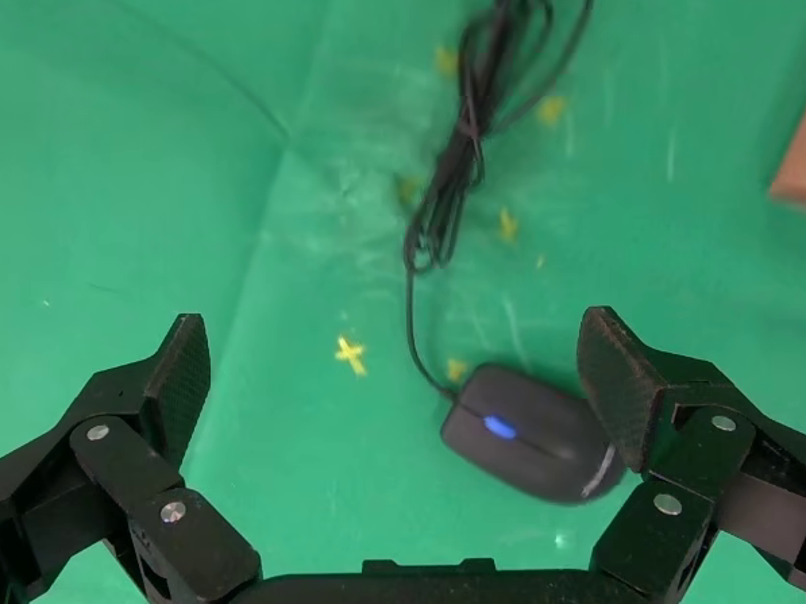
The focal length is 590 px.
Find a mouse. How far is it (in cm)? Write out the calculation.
Pixel: (527, 433)
Endpoints: (454, 401), (621, 476)
Span in pixels = sqrt((621 - 454)^2 + (476 - 401)^2) = 183 px
Actual span: about 9.1 cm
Depth = focal length * actual span / span in pixels = 590 * 9.1 / 183 = 29.3 cm
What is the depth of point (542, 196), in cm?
28.4
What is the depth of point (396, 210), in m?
0.272
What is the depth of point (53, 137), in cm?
23.7
